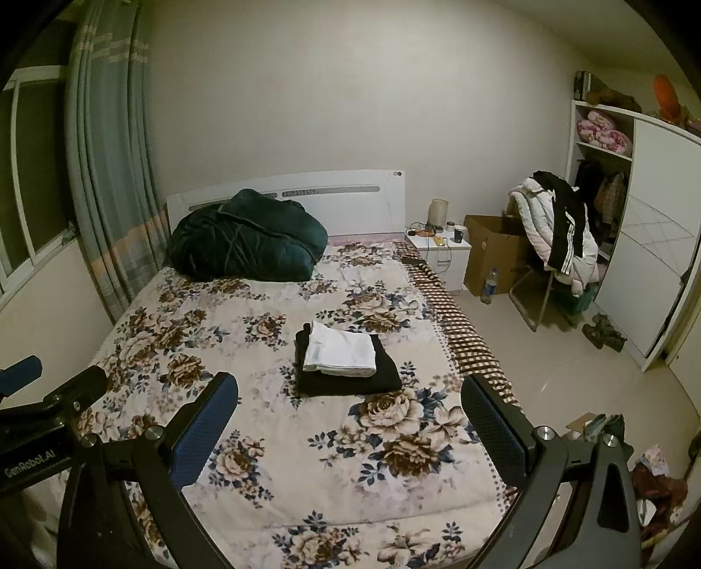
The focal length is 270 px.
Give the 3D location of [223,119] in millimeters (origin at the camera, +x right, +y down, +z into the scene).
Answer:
(-845, -1201, 1410)

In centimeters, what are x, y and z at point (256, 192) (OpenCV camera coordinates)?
(-57.2, -65.4, 155.9)

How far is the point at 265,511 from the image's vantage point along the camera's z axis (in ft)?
1.620

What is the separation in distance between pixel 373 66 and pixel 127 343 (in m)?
2.150

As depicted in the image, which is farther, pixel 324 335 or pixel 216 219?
pixel 216 219

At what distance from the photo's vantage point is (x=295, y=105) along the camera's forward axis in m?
1.433

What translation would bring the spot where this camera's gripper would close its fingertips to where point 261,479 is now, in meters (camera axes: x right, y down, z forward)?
(-0.225, 0.445, 0.433)

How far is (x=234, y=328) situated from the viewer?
3.348 ft

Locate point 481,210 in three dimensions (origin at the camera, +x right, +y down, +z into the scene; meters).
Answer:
(1.095, -0.699, 1.935)

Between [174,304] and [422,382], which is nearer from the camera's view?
[422,382]

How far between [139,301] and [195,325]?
1.775ft

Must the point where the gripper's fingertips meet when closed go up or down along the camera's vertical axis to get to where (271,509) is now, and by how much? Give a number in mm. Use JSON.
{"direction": "down", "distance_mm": 497}

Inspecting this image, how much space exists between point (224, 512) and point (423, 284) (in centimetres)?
125.6

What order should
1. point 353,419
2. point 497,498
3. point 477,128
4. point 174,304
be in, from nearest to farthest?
point 497,498 < point 353,419 < point 174,304 < point 477,128

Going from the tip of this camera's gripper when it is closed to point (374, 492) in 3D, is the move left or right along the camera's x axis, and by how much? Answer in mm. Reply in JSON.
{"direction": "right", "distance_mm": 68}

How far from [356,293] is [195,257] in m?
0.889

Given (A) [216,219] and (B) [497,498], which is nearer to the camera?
(B) [497,498]

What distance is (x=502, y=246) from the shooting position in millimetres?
1755

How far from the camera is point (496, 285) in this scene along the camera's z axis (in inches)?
78.27

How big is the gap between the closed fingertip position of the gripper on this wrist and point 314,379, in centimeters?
70.0

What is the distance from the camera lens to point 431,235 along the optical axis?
73.05 inches

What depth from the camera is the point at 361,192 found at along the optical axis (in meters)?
1.713

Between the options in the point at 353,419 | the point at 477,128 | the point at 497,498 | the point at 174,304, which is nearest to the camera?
the point at 497,498

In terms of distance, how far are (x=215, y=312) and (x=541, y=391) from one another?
1.845 metres

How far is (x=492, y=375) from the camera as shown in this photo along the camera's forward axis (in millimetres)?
823

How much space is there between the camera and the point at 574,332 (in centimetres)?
164.2

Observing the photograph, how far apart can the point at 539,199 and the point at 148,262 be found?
2768 millimetres
